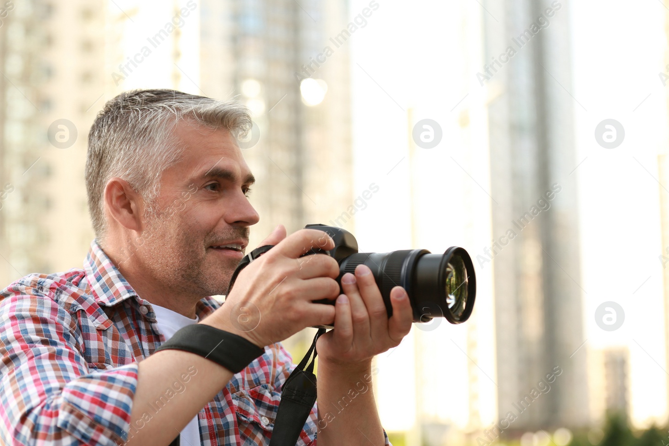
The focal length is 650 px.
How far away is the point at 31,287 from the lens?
1289mm

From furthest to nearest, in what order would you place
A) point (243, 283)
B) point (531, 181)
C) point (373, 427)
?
point (531, 181), point (373, 427), point (243, 283)

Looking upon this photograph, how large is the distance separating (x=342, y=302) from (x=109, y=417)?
0.47m

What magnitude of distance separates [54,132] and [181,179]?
22814mm

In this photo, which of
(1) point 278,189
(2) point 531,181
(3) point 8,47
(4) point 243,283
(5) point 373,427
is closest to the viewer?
(4) point 243,283

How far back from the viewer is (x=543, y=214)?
43.1 meters

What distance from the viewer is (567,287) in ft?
140

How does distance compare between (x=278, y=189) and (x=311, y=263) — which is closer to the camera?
(x=311, y=263)

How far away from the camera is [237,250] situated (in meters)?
1.52

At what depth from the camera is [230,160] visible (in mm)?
1552

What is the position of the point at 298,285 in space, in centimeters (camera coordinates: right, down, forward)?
(-6, 11, 117)

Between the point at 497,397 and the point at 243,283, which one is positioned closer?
the point at 243,283

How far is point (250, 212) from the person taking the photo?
1.52m

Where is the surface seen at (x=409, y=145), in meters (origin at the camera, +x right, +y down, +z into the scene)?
(1.15, -1.18, 9.97)

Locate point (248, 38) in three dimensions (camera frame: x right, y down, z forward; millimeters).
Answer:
(-4399, -9441, 33519)

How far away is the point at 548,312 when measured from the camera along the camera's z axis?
1663 inches

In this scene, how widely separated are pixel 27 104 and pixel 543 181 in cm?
3014

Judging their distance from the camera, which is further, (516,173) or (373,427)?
(516,173)

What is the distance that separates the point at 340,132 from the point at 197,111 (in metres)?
34.4

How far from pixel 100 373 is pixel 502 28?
43.0 m

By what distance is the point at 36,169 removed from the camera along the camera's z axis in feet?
87.8

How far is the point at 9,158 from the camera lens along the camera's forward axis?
2564cm

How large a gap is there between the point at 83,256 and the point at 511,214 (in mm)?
25630
